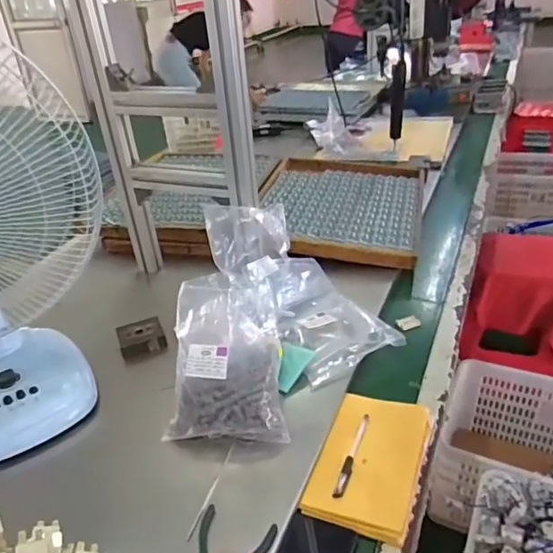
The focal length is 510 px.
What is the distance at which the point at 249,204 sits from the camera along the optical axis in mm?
954

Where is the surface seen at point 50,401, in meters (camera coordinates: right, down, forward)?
(-0.339, 0.188, 0.742)

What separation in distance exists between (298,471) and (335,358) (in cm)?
21.1

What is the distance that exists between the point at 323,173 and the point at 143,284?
60.0cm

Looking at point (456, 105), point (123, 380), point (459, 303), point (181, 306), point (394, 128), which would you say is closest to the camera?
point (181, 306)

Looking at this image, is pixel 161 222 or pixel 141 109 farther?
pixel 161 222

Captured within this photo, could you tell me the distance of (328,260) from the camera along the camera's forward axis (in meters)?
1.110

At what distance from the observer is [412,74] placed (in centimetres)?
231.0

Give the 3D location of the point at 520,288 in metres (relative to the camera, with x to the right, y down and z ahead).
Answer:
(0.766, 0.042, 1.604)

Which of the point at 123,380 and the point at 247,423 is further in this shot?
the point at 123,380

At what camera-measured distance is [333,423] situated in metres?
0.722

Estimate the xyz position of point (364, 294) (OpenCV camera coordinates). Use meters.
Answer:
(0.191, 0.042, 1.106)

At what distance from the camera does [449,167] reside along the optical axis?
1.660 meters

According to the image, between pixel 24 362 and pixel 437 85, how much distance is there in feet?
6.637

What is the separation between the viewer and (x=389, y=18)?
7.454ft

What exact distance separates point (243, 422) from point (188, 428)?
0.081 m

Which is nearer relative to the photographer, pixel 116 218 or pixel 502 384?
pixel 116 218

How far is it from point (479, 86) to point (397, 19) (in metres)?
0.452

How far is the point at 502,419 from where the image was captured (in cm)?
159.3

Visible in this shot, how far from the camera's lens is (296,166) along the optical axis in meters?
1.544

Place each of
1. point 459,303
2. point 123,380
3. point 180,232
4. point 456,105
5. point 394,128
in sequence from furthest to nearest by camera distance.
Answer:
1. point 456,105
2. point 394,128
3. point 180,232
4. point 459,303
5. point 123,380

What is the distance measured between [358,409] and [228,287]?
0.872 ft

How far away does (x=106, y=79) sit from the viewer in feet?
3.105
